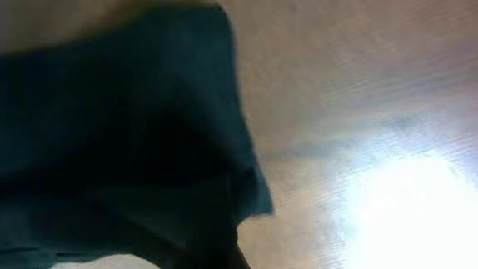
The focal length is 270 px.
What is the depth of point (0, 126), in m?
0.189
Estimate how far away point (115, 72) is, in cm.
17.6
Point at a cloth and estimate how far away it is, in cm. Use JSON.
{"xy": [100, 154], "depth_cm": 18.9}
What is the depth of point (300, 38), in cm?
16.0
